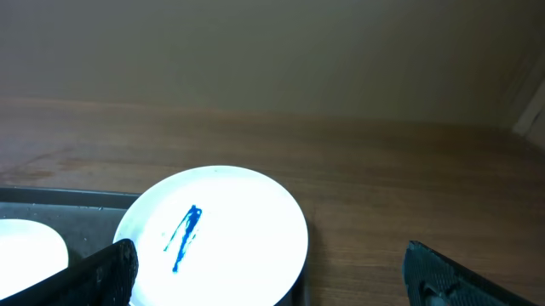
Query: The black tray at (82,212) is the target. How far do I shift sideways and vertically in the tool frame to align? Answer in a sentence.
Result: Go 22.0 cm to the left and 12.6 cm down.
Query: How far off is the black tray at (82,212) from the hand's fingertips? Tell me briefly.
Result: Estimated at 31.6 cm.
